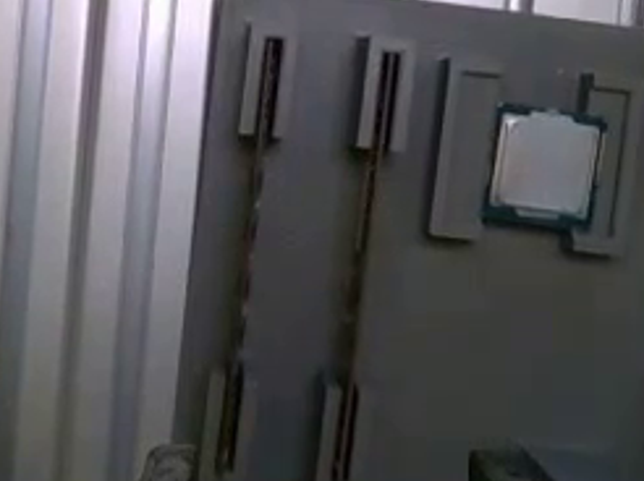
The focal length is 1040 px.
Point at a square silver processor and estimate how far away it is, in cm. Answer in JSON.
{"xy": [548, 150], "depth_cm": 32.7}
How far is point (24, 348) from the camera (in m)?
0.341
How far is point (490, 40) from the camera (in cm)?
33.6
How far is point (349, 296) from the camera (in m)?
0.337
